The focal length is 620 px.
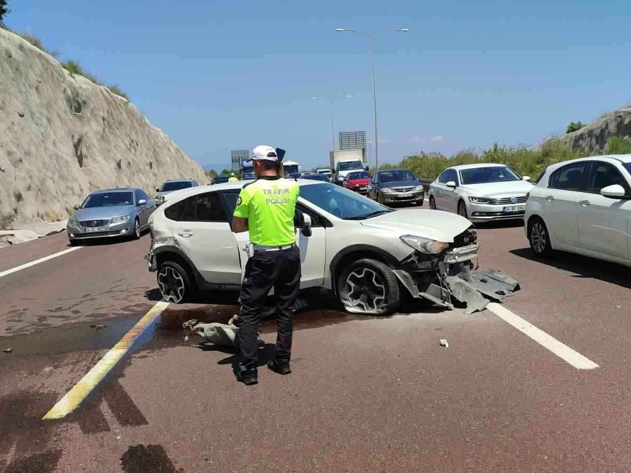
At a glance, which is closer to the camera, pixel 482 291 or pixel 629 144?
pixel 482 291

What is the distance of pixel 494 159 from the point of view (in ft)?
121

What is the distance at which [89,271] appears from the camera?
11855 mm

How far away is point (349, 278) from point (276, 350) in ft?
6.12

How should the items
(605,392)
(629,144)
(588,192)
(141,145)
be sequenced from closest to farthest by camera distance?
(605,392) → (588,192) → (629,144) → (141,145)

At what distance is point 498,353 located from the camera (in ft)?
17.3

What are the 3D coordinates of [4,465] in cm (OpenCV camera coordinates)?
(-186, 138, 370)

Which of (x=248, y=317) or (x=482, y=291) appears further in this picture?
(x=482, y=291)

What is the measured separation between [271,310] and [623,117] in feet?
187

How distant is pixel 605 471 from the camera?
323 centimetres

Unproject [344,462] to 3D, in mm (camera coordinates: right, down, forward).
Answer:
(165, 1276, 3504)

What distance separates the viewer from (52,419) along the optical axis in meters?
4.41

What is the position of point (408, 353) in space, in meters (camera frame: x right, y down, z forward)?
(0.80, 1.02, 5.38)

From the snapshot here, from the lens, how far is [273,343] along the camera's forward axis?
19.8 ft

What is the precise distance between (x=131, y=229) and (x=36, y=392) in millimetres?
12694

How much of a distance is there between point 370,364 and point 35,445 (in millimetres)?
2568

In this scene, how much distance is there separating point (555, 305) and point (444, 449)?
148 inches

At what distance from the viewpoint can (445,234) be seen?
6.72 metres

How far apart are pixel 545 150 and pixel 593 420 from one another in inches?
1280

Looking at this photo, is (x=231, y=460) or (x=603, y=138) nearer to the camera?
(x=231, y=460)

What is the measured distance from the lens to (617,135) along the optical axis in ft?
180

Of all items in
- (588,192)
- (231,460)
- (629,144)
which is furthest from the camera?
(629,144)

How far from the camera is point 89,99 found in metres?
42.4
